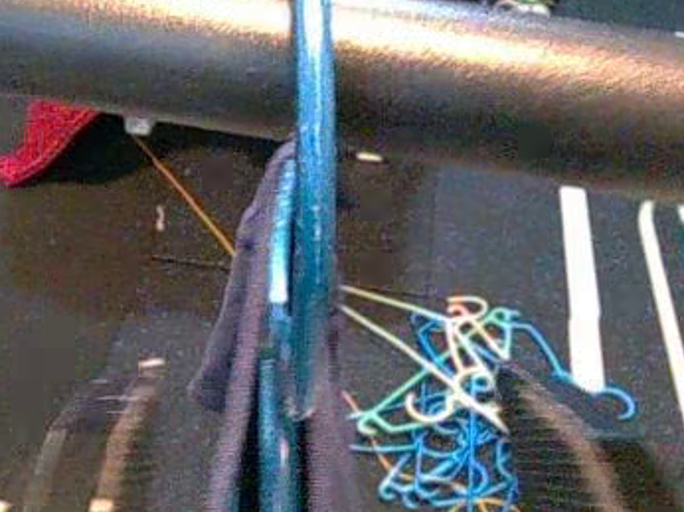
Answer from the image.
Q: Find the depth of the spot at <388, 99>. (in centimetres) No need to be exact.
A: 12 cm.
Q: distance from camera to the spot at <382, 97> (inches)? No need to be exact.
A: 5 in.
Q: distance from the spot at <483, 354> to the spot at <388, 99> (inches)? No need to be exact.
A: 45 in.
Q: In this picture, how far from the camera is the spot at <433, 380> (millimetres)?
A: 1192 mm.
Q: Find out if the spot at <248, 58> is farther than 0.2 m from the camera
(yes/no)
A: No.
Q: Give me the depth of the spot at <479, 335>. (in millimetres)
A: 1265 mm.
